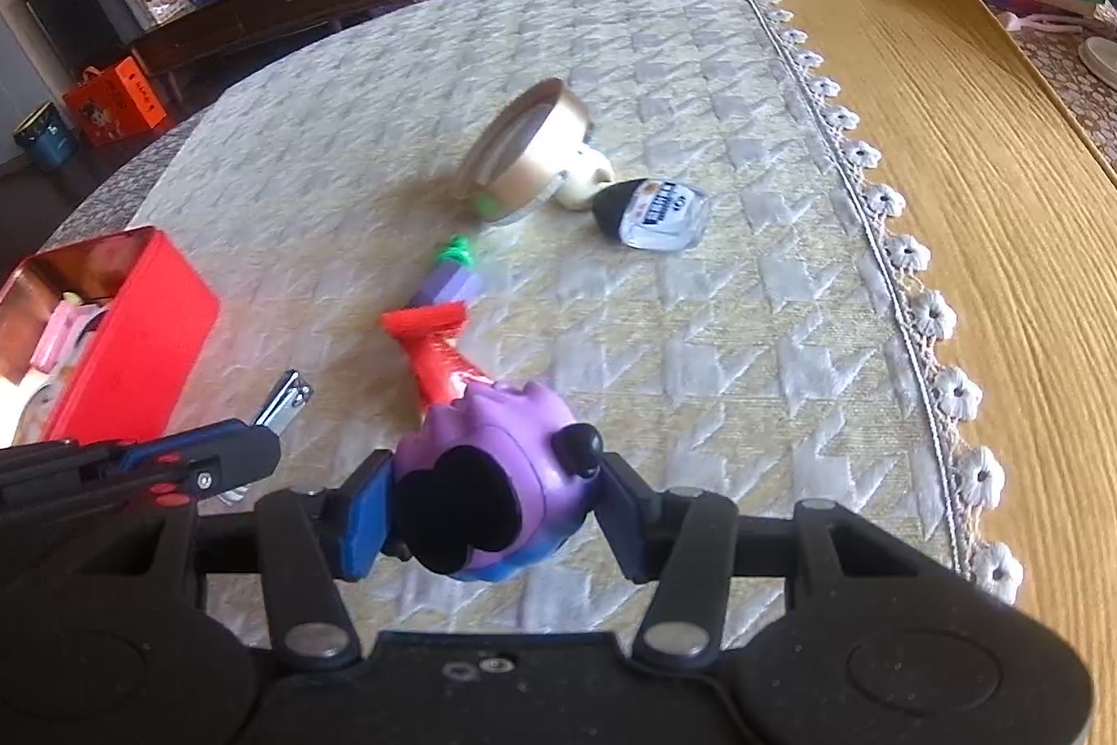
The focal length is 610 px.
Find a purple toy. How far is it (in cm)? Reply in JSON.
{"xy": [495, 478], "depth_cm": 11.8}
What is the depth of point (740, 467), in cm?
18.8
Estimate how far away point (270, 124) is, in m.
0.468
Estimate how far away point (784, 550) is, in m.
0.080
